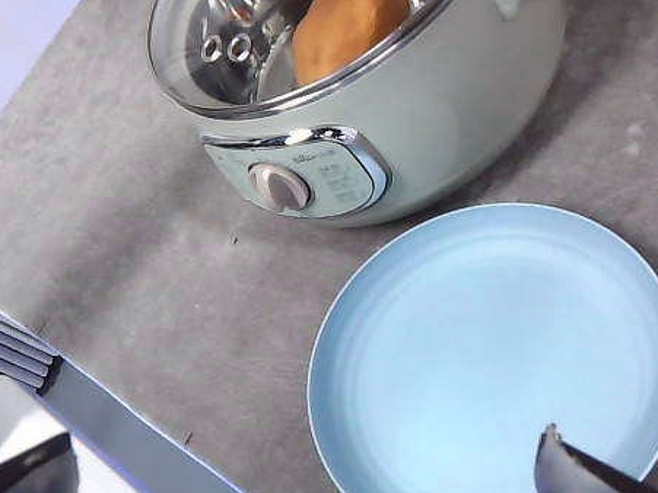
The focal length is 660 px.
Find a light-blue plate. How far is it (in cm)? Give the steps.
Position in the image: (499, 321)
Opposite edges: (338, 484), (649, 267)
Span in pixels = √((649 - 338)² + (484 - 267)²) = 379 px
Physical span ≈ 19.8 cm
Distance = focal length · physical span / span in pixels = 660 · 19.8 / 379 = 34.5 cm
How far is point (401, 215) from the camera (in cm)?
42.3
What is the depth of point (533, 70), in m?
0.380
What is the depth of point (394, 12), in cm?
40.6
